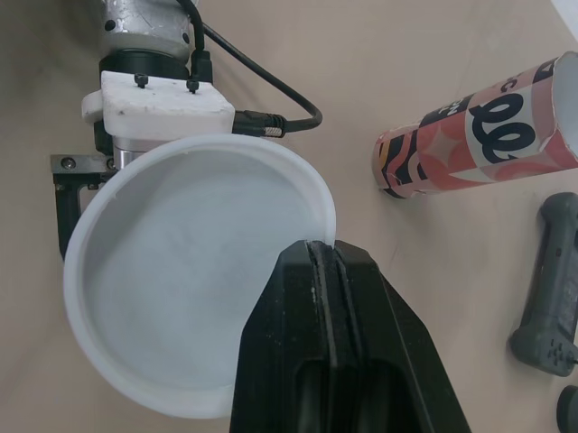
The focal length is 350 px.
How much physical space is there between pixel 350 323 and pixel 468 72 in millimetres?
441

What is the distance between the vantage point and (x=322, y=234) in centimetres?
10.5

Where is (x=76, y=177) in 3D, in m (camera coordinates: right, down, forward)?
(-0.108, -0.020, 0.179)

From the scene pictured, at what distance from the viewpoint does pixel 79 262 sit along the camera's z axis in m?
0.080

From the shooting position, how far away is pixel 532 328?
0.407 metres

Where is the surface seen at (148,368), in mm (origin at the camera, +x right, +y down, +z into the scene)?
(-37, 39, 92)

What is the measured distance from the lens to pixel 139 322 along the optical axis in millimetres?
95

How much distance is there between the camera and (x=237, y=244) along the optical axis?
0.107m

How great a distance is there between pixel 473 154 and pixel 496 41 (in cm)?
29.4

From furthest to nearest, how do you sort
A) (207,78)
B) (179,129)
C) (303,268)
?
1. (207,78)
2. (179,129)
3. (303,268)

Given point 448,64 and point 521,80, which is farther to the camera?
point 448,64

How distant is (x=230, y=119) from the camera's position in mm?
161

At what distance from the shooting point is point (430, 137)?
273 millimetres

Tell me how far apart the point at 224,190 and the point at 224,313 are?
0.121 feet

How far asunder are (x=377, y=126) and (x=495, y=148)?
0.411ft

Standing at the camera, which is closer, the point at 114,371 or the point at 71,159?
the point at 114,371

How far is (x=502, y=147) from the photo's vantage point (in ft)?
0.746

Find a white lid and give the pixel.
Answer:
(194, 271)
